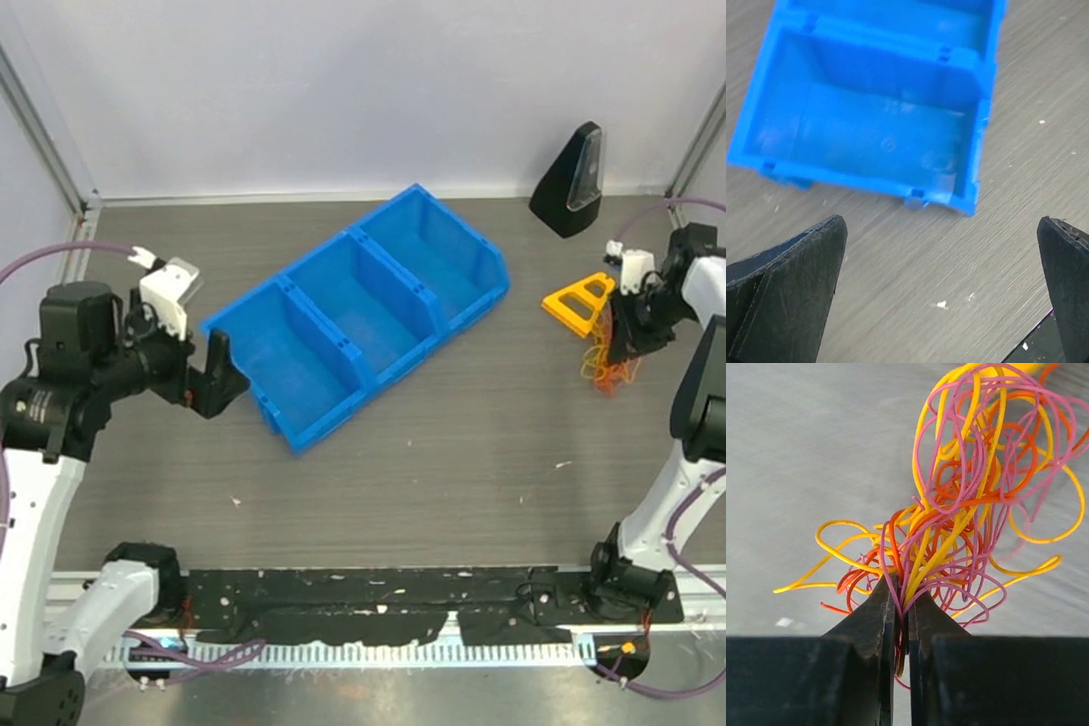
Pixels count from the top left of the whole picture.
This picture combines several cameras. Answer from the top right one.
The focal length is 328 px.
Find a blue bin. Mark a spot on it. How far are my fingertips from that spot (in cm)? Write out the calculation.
Where the fingertips would meet: at (945, 222), depth ≈ 14.9 cm
Blue bin: at (859, 128), depth ≈ 41.9 cm
Ahead = object depth − fingertip depth = 41.9 − 14.9 = 27.0 cm
Right of the fingertips ≈ -11.6 cm
Down from the fingertips ≈ -8.7 cm
Straight-line distance = √(ahead² + right² + down²) = √(27.0² + (-11.6)² + (-8.7)²) = 30.6 cm
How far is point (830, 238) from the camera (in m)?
0.127
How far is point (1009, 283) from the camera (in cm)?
41.3
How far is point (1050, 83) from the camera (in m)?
0.472
